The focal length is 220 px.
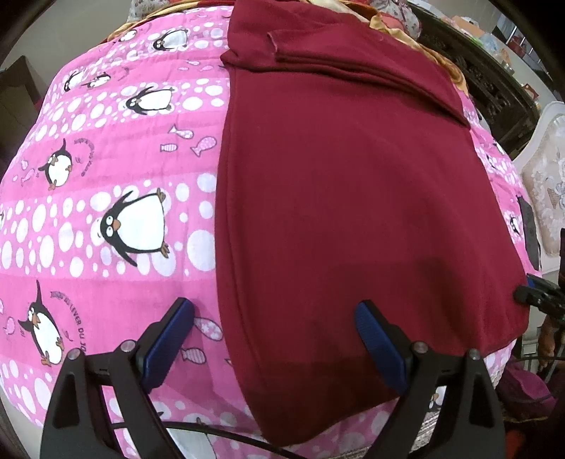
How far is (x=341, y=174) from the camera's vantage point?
14.0 cm

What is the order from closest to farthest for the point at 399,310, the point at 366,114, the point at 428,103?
the point at 399,310
the point at 366,114
the point at 428,103

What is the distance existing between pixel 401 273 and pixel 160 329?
0.464 ft

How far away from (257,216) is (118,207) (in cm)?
9.7

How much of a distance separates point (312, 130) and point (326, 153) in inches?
0.95

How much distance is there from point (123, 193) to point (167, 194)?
3.6 cm

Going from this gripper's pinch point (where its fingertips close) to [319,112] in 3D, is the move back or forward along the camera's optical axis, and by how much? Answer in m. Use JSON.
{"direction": "forward", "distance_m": 0.027}

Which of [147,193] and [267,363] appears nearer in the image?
[267,363]

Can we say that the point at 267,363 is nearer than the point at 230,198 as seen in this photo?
Yes

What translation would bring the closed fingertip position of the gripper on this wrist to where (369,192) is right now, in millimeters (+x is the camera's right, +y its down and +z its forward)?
(68, -69, 8)

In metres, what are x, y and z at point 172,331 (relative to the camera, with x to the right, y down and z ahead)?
(-0.045, 0.040, 0.084)

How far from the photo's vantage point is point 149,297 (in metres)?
0.107

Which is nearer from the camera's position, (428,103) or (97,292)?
(97,292)

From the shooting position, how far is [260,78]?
0.168 m

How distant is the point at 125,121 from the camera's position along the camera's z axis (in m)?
0.139

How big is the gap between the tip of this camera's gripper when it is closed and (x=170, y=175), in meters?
0.106

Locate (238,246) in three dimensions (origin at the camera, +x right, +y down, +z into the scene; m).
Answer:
(-0.018, 0.003, 0.113)

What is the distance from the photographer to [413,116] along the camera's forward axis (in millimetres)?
180

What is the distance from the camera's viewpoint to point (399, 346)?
6.8 cm

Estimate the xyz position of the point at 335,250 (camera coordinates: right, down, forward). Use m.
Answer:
(0.037, 0.006, 0.123)

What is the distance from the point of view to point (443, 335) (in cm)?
11.0

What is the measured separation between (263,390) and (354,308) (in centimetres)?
6.7

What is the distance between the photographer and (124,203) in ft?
0.393

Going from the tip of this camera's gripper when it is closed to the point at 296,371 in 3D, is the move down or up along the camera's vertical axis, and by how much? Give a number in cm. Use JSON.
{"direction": "down", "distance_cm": 3.4}

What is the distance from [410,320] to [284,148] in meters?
0.144

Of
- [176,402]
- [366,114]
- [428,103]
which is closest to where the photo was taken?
[176,402]

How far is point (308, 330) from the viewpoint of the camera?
0.107 m
